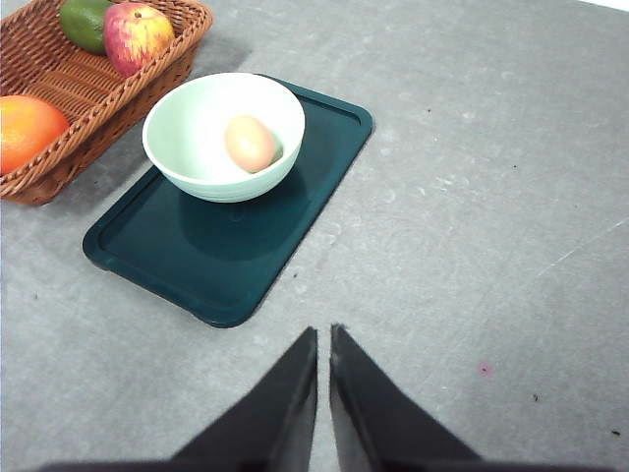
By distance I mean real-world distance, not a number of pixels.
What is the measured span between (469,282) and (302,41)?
35.9cm

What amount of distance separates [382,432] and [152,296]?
0.316m

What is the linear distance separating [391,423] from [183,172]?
1.147 feet

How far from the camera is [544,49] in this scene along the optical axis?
20.95 inches

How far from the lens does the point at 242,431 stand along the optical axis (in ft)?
0.243

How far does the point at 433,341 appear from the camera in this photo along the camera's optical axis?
0.333 m

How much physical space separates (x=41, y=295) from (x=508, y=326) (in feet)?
1.198

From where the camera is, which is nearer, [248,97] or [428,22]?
[248,97]

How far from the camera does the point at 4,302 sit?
351 millimetres

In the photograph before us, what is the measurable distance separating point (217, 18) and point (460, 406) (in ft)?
1.731

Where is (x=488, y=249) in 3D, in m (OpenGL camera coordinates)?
(0.141, -0.012, -0.377)

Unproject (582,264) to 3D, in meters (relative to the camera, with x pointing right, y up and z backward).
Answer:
(0.214, -0.024, -0.369)

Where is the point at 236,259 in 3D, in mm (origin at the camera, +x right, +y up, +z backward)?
(-72, -20, -368)

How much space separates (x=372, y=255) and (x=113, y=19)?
338mm

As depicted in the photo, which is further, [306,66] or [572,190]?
[306,66]

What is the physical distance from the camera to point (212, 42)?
54.2cm

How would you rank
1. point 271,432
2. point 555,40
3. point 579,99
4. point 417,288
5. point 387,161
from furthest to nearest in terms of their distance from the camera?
point 555,40 > point 579,99 > point 387,161 > point 417,288 > point 271,432

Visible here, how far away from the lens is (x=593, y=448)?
292 millimetres

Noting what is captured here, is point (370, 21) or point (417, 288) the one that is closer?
point (417, 288)

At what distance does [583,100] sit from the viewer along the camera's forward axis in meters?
0.481

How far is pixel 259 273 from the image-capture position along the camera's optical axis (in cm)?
36.0

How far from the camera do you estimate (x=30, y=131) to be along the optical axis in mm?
370

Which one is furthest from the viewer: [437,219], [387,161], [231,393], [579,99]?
[579,99]
